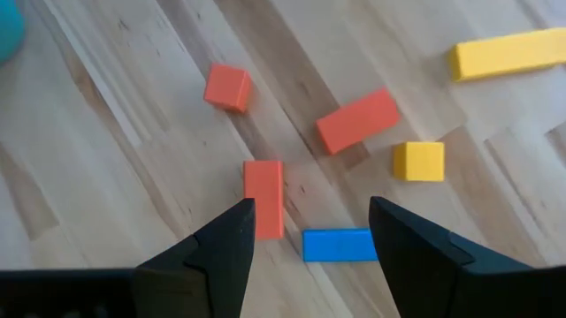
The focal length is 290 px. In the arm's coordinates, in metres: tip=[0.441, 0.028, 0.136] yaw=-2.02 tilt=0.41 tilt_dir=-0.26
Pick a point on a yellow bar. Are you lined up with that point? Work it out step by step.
Yellow bar: at (512, 53)
Where the gripper would land: (313, 187)
Error right in the picture ≈ 0.164 m
Error up in the picture ≈ 0.111 m
Picture right, in the arm's axes = (cos(yaw), sin(yaw)) = (cos(-2.02), sin(-2.02)) = (-0.434, -0.901)
Picture up, in the arm's axes = (-sin(yaw), cos(yaw)) = (0.901, -0.434)
Move = error right × picture right + error up × picture up = 0.164 × (-0.434, -0.901) + 0.111 × (0.901, -0.434) = (0.029, -0.196) m
Goal = tip + move = (0.441, 0.028) + (0.029, -0.196) = (0.470, -0.168) m
Distance to move = √(0.029² + (-0.196)²) = 0.198 m
Lined up (within 0.02 m)? 0.198 ≥ 0.02, so no
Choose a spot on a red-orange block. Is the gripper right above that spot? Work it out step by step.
Red-orange block: at (263, 199)
Where the gripper would land: (313, 187)
Error right in the picture ≈ -0.039 m
Error up in the picture ≈ -0.007 m
Picture right, in the arm's axes = (cos(yaw), sin(yaw)) = (cos(-2.02), sin(-2.02)) = (-0.434, -0.901)
Picture up, in the arm's axes = (-sin(yaw), cos(yaw)) = (0.901, -0.434)
Move = error right × picture right + error up × picture up = -0.039 × (-0.434, -0.901) + (-0.007) × (0.901, -0.434) = (0.011, 0.038) m
Goal = tip + move = (0.441, 0.028) + (0.011, 0.038) = (0.452, 0.066) m
Distance to move = √(0.011² + 0.038²) = 0.040 m
Lined up (within 0.02 m)? 0.040 ≥ 0.02, so no
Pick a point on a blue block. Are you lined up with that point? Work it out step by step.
Blue block: at (340, 246)
Where the gripper would land: (313, 187)
Error right in the picture ≈ 0.023 m
Error up in the picture ≈ -0.047 m
Picture right, in the arm's axes = (cos(yaw), sin(yaw)) = (cos(-2.02), sin(-2.02)) = (-0.434, -0.901)
Picture up, in the arm's axes = (-sin(yaw), cos(yaw)) = (0.901, -0.434)
Move = error right × picture right + error up × picture up = 0.023 × (-0.434, -0.901) + (-0.047) × (0.901, -0.434) = (-0.052, 0.000) m
Goal = tip + move = (0.441, 0.028) + (-0.052, 0.000) = (0.389, 0.028) m
Distance to move = √((-0.052)² + 0.000²) = 0.052 m
Lined up (within 0.02 m)? 0.052 ≥ 0.02, so no
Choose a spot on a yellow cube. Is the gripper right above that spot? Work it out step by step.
Yellow cube: at (418, 161)
Where the gripper would land: (313, 187)
Error right in the picture ≈ 0.080 m
Error up in the picture ≈ 0.022 m
Picture right, in the arm's axes = (cos(yaw), sin(yaw)) = (cos(-2.02), sin(-2.02)) = (-0.434, -0.901)
Picture up, in the arm's axes = (-sin(yaw), cos(yaw)) = (0.901, -0.434)
Move = error right × picture right + error up × picture up = 0.080 × (-0.434, -0.901) + 0.022 × (0.901, -0.434) = (-0.015, -0.082) m
Goal = tip + move = (0.441, 0.028) + (-0.015, -0.082) = (0.426, -0.054) m
Distance to move = √((-0.015)² + (-0.082)²) = 0.083 m
Lined up (within 0.02 m)? 0.083 ≥ 0.02, so no
